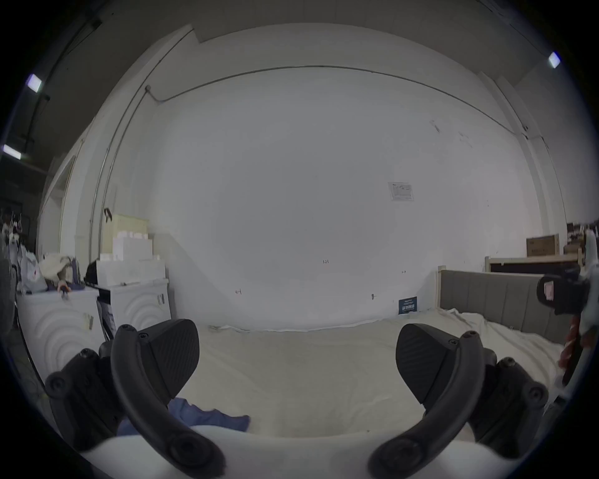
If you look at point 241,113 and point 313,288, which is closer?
point 313,288

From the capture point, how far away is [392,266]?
3.936 feet

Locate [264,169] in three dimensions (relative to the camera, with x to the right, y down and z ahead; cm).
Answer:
(-28.0, -55.4, 130.0)

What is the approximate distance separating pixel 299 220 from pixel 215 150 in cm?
100.6

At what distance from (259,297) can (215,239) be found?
21.54 inches

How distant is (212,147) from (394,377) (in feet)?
6.504

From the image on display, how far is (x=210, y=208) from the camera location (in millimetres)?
1284

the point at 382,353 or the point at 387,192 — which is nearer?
the point at 382,353

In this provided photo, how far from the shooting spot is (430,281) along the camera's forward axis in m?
1.171

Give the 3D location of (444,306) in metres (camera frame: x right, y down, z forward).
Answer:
(1.086, 0.498, 0.980)

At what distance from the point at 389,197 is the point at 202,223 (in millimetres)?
1505

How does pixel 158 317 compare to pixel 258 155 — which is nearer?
pixel 158 317

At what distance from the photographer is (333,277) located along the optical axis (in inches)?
47.44

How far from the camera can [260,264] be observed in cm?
122.9

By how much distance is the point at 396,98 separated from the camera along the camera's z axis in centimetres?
136.1

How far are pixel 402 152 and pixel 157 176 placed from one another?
2.381 meters

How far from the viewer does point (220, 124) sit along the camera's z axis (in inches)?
53.68

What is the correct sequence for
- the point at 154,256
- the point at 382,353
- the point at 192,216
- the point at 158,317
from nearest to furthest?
the point at 382,353 → the point at 158,317 → the point at 154,256 → the point at 192,216

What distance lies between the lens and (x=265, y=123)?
134.5cm

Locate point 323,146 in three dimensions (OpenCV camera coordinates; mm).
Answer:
(189, -768, 1308)

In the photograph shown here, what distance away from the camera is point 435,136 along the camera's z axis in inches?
50.97

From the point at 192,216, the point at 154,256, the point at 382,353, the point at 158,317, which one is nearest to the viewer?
the point at 382,353

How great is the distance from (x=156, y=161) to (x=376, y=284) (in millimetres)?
2393
